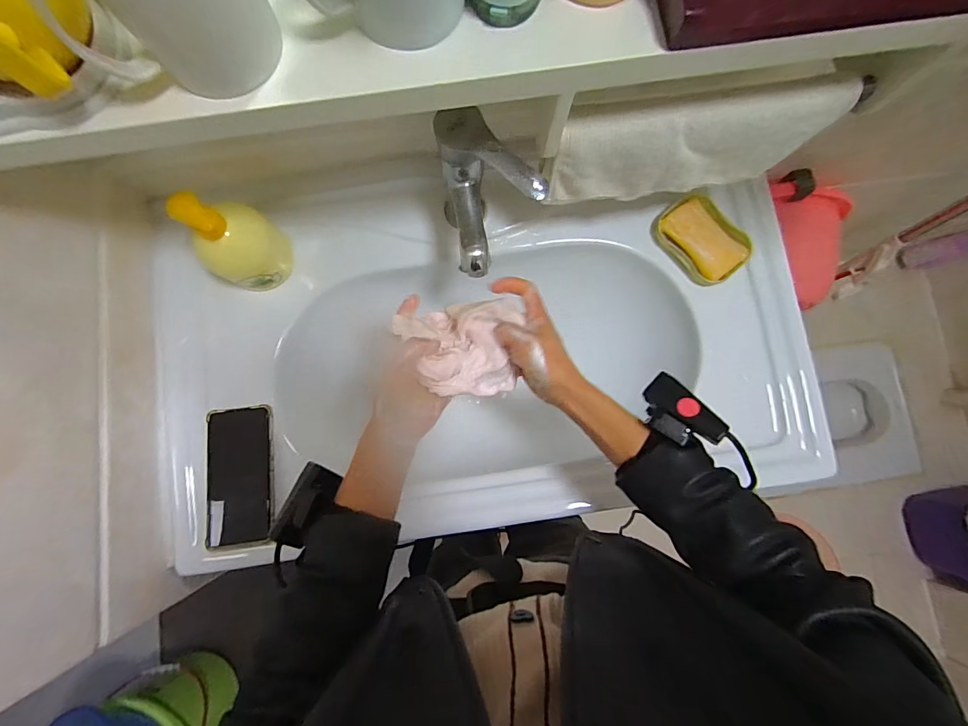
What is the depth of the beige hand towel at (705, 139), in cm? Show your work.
Opposite edges: (558, 149), (853, 107)
Physical size: about 27.8 cm
Apparent size = sqrt((853 - 558)^2 + (149 - 107)^2) = 298 px
Focal length: about 420 px
Depth = focal length * physical size / apparent size = 420 * 27.8 / 298 = 39.2 cm
